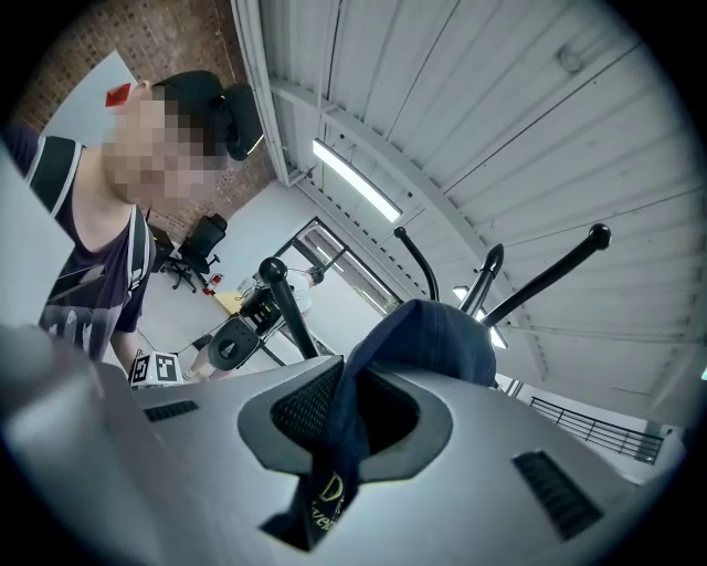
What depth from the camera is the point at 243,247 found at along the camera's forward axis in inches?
113.49

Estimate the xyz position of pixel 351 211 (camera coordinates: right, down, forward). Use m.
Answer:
(0.018, -1.207, 2.867)

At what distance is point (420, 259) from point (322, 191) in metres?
3.31

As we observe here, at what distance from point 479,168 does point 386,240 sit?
194.1 cm

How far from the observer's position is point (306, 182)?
9.883 ft

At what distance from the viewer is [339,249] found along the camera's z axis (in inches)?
134.82

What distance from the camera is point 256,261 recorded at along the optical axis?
2.96 meters

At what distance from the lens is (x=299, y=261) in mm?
3283

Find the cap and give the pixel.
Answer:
(435, 337)

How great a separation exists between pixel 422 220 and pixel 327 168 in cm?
163.5

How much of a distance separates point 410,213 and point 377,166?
0.67m

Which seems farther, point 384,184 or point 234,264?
point 234,264

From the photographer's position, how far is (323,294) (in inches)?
130.70

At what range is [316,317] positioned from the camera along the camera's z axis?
328.3 cm

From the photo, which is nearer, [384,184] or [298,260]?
[384,184]

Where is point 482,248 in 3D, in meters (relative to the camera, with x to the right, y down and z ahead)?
(1.278, -0.301, 1.367)

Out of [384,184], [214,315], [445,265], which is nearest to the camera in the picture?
[384,184]

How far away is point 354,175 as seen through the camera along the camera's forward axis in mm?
1461
